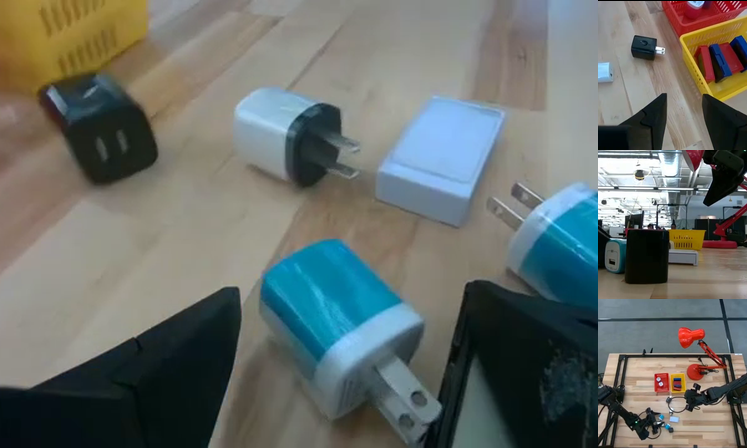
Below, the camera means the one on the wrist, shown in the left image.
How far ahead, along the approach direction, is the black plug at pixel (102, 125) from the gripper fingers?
6.9 cm
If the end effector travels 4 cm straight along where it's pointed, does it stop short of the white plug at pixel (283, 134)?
yes
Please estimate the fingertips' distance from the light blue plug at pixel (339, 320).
1.2 cm
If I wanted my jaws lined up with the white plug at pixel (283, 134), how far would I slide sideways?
left: 2.6 cm
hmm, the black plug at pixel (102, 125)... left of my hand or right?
left
